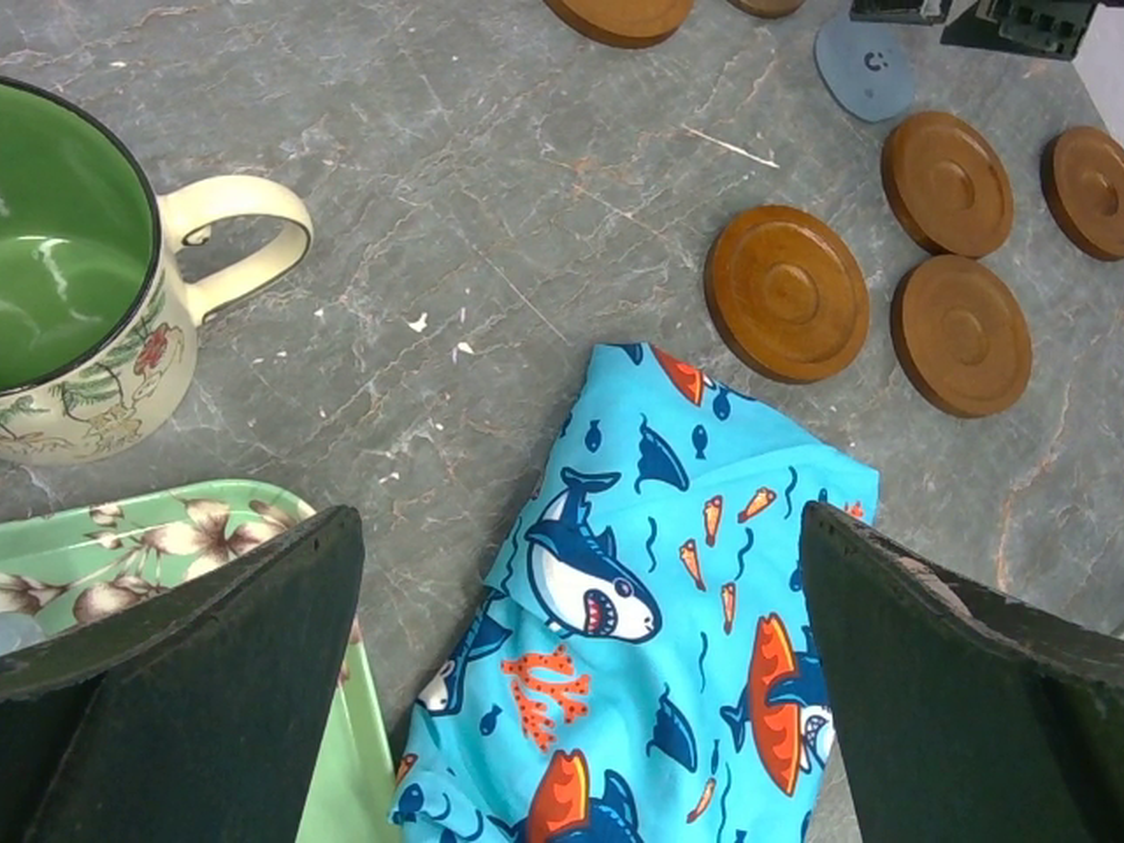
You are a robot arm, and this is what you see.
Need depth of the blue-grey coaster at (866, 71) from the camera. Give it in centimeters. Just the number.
52.4
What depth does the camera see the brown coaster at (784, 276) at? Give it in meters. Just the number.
0.450
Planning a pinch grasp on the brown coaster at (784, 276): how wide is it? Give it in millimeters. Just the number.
108
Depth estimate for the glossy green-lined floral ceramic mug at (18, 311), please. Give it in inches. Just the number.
11.9
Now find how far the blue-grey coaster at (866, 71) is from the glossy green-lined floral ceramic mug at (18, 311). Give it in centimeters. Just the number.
51.8
